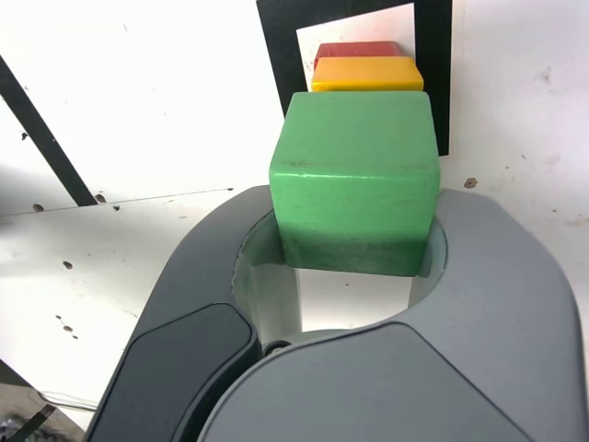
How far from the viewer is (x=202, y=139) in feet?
0.796

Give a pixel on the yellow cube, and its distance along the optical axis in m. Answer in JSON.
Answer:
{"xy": [365, 74], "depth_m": 0.137}

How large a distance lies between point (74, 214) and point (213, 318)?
28.4 centimetres

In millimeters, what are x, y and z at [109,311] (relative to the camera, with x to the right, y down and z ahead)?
(-194, 96, 381)

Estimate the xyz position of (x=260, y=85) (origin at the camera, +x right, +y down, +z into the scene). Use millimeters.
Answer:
(-19, -82, 215)

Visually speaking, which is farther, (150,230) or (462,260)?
(150,230)

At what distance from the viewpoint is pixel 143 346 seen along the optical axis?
0.070 metres

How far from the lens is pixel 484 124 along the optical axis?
0.210 metres

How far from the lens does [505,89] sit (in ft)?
0.647

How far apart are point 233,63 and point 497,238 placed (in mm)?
180

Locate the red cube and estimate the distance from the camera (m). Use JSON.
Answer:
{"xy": [358, 50], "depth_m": 0.177}

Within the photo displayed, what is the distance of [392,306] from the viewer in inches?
12.35

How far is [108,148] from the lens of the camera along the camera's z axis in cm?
25.8

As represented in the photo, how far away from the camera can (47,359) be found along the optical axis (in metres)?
0.470

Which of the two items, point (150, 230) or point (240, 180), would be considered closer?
point (240, 180)

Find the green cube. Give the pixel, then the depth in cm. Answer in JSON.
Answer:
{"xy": [354, 175], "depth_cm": 8.5}

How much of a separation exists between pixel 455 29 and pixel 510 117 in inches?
2.40

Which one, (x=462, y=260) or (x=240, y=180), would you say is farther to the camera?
(x=240, y=180)

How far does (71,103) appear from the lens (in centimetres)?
24.0
